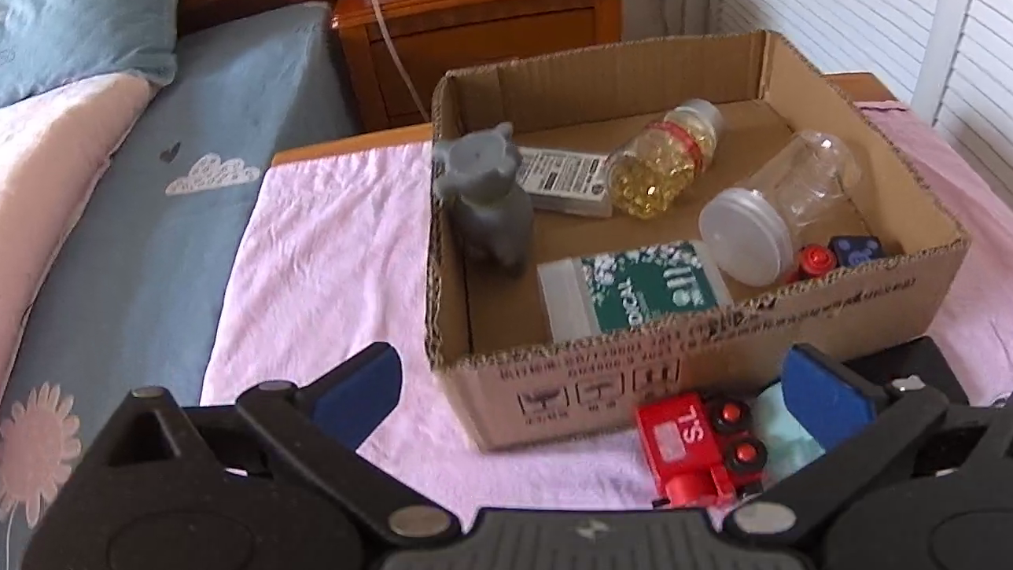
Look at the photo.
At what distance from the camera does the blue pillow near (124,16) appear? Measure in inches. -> Looks like 26.3 in.
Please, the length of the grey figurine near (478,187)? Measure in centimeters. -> It comes to about 6.7 cm.
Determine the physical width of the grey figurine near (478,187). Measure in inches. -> I'd estimate 1.6 in.
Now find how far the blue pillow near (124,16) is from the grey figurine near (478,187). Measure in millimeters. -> It comes to 840 mm.
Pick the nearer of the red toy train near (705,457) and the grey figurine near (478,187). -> The red toy train is nearer.
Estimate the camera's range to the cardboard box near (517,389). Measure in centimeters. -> Estimated at 22.3 cm.
